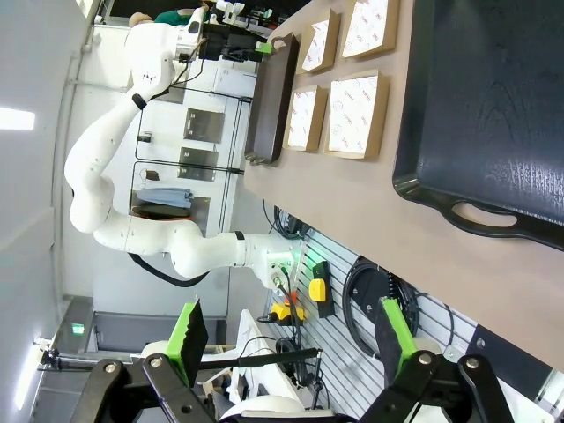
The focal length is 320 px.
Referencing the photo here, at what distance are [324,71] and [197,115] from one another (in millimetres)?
3616

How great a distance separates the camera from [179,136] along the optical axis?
387.6cm

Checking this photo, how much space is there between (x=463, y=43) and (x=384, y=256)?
1.025ft

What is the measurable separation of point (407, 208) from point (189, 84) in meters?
4.03

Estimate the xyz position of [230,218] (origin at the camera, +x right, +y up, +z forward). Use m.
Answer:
(-0.769, -0.003, 4.364)

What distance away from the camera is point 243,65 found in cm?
390.3

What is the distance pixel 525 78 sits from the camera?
242mm

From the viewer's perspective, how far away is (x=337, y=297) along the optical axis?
79.8cm

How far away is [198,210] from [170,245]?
339.5cm

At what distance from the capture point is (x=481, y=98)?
297mm

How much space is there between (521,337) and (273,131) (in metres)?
0.79

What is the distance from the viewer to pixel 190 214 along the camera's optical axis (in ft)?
13.57

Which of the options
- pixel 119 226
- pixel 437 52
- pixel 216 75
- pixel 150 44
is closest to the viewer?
pixel 437 52

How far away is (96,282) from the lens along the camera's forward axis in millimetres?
3889

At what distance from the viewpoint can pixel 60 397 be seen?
2154 mm

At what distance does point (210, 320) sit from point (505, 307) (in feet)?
15.45

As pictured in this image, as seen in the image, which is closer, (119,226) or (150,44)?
(150,44)

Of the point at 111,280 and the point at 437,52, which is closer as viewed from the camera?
the point at 437,52

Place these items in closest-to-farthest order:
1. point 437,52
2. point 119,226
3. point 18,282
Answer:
point 437,52 → point 119,226 → point 18,282

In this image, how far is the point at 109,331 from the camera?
13.382ft

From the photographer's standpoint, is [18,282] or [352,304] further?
[18,282]

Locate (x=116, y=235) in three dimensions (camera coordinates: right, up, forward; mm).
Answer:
(-448, -45, 765)

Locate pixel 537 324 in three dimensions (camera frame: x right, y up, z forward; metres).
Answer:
(0.238, -0.100, 0.225)
